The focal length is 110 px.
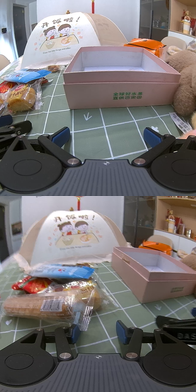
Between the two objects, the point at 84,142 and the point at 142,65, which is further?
the point at 142,65

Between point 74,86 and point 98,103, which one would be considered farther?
point 98,103

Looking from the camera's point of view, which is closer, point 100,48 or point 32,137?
point 32,137

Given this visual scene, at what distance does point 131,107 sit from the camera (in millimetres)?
192

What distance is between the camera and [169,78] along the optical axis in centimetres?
15.9

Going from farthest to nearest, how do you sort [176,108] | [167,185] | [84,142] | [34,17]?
[34,17] → [176,108] → [84,142] → [167,185]

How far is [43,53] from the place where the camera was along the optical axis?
394mm

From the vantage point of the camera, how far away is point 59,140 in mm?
104

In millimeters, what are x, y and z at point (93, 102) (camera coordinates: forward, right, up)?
(185, -7, -7)

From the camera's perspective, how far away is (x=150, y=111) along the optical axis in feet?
0.590

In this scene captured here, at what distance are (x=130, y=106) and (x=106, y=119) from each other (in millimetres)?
51

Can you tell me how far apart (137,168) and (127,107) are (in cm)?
15.0

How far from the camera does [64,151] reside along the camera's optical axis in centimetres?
6.4

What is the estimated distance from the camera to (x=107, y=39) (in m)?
0.529

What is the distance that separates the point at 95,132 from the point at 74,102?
2.44 inches

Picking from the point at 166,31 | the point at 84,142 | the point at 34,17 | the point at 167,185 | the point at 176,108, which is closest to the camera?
the point at 167,185

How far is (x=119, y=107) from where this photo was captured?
0.192 m

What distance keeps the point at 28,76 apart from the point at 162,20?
1644 mm

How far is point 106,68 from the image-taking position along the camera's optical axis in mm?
330

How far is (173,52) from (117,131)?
0.887 feet

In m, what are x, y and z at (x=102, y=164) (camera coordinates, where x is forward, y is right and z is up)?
(0.052, 0.002, -0.036)

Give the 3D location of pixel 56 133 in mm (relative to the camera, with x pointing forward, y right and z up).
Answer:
(103, -41, -35)

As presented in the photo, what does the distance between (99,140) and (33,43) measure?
477mm
